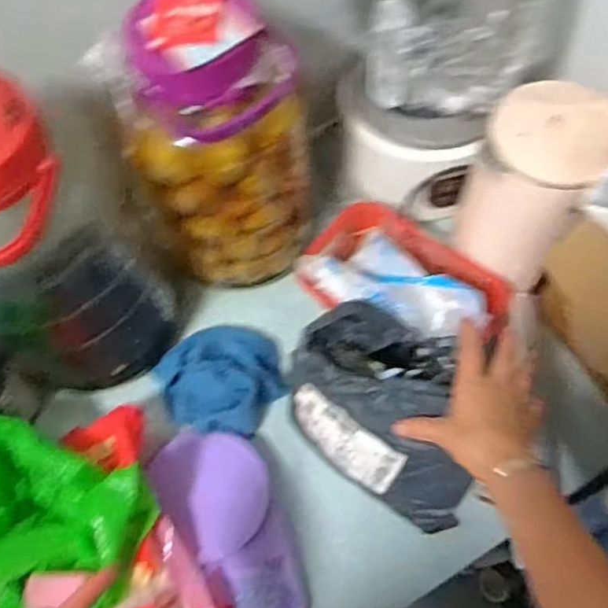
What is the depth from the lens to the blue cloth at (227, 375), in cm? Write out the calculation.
Edge pixels: (154, 379), (284, 379)
Physical size parallel to the image plane ≈ 15.5 cm
Apparent size = 284 - 154 = 130 px
Focal length ≈ 630 px
Depth = focal length × physical size / apparent size = 630 × 15.5 / 130 = 75.1 cm
